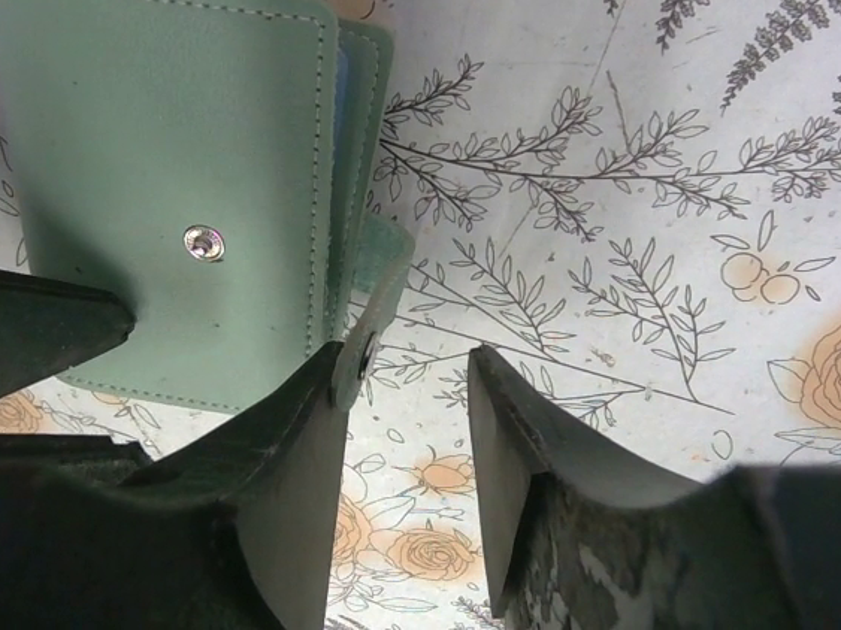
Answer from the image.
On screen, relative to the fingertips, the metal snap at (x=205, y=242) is higher.
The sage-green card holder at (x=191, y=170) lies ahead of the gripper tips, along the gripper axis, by 1.7 centimetres.
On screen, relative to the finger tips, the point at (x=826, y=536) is lower.
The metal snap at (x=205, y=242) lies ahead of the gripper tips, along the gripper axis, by 1.3 centimetres.
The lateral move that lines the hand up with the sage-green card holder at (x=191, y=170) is 4.3 centimetres left.
